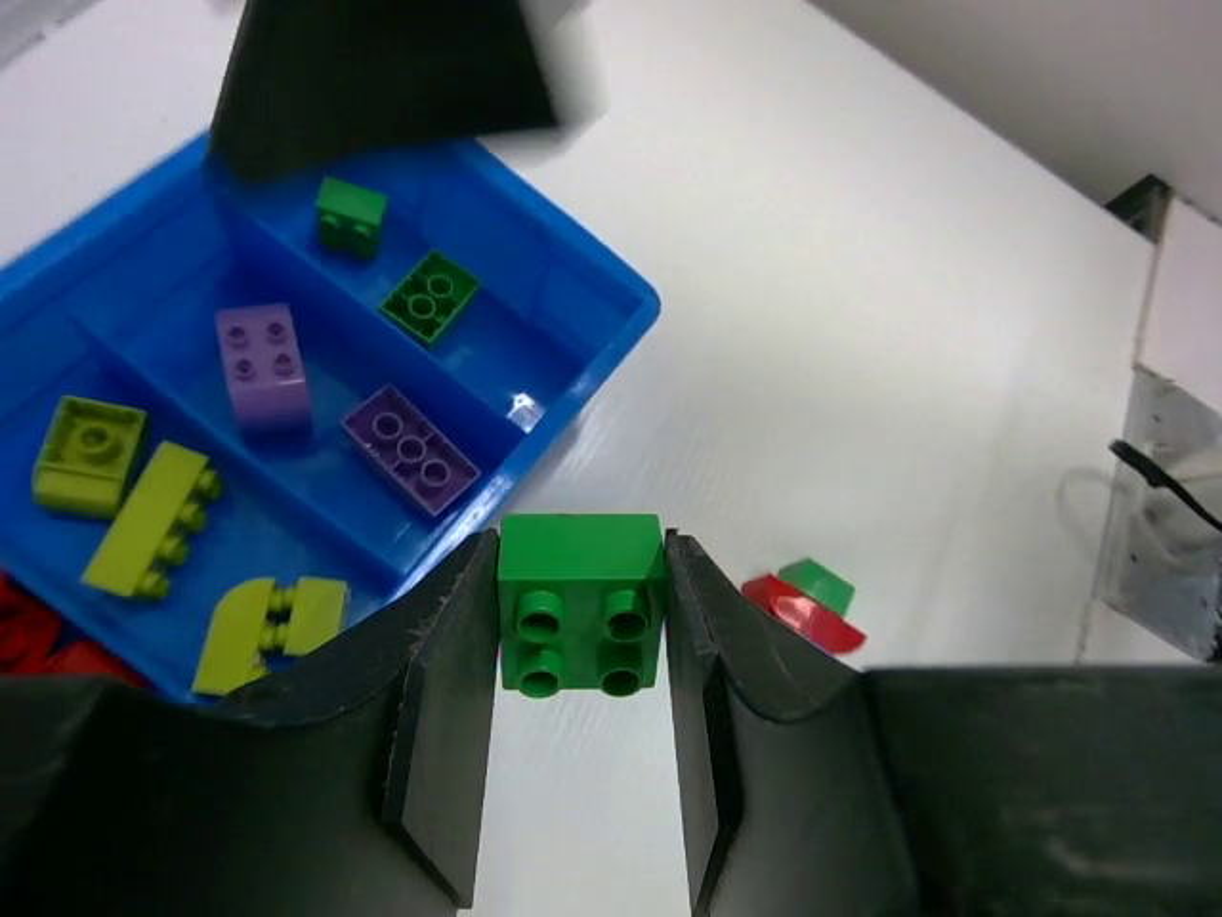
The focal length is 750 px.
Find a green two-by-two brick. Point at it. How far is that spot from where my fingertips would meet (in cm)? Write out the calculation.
Where the fingertips would meet: at (584, 552), depth ≈ 14.9 cm
Green two-by-two brick: at (583, 577), depth ≈ 13.2 cm
Forward = object depth - fingertip depth = 13.2 - 14.9 = -1.7 cm
Right of the fingertips ≈ 0.1 cm
Down from the fingertips ≈ 0.2 cm
Straight-line distance = sqrt(forward^2 + right^2 + down^2) = sqrt((-1.7)^2 + 0.1^2 + 0.2^2) = 1.7 cm
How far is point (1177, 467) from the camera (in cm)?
52.3
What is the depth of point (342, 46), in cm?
13.8
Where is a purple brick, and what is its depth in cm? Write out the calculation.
Pixel: (396, 438)
Edge pixels: (360, 403), (455, 497)
Size in the image = sqrt((455 - 360)^2 + (497 - 403)^2) = 134 px
True size ≈ 6.4 cm
Distance from the camera = focal length * true size / size in the image = 750 * 6.4 / 134 = 35.8 cm
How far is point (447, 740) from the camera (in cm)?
9.8
